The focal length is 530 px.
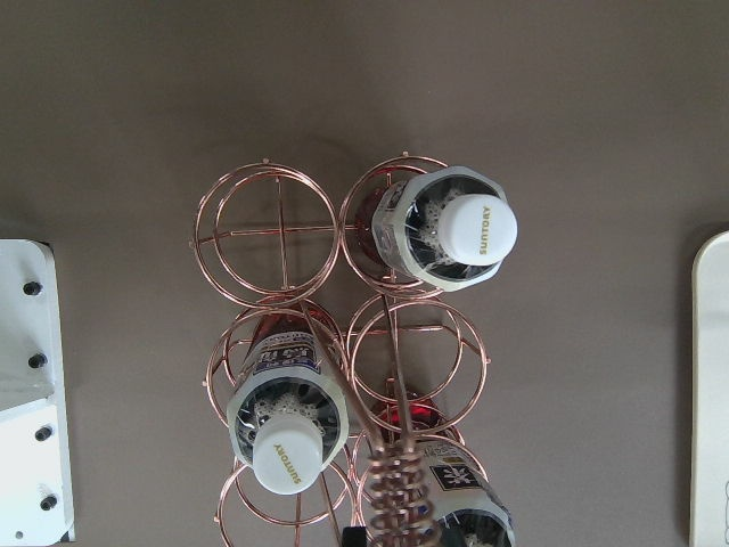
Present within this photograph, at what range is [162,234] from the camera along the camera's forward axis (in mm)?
436

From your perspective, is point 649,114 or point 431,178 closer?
point 431,178

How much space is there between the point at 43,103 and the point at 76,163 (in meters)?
0.054

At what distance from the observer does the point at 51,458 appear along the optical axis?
0.444 m

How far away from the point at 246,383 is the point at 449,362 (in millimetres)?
221

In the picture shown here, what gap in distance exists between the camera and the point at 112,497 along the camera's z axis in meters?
0.455

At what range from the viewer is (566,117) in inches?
16.92

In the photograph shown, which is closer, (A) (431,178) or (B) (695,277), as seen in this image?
(A) (431,178)

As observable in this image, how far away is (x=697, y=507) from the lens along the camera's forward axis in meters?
0.458

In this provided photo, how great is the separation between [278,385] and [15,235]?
0.314 metres

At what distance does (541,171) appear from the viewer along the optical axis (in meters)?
0.433

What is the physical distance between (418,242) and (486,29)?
0.845 feet

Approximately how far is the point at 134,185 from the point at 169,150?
0.040 m

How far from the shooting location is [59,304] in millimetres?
440

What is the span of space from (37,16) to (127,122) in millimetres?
109

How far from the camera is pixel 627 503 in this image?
0.458 m

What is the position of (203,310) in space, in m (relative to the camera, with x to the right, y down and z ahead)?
(-0.135, 0.028, 0.442)

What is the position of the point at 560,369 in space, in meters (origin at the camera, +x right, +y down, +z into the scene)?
(0.166, 0.079, 0.448)

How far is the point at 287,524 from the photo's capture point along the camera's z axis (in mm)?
454

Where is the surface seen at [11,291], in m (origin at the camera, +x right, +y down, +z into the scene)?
(-0.287, 0.012, 0.429)

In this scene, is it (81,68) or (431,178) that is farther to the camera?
(81,68)
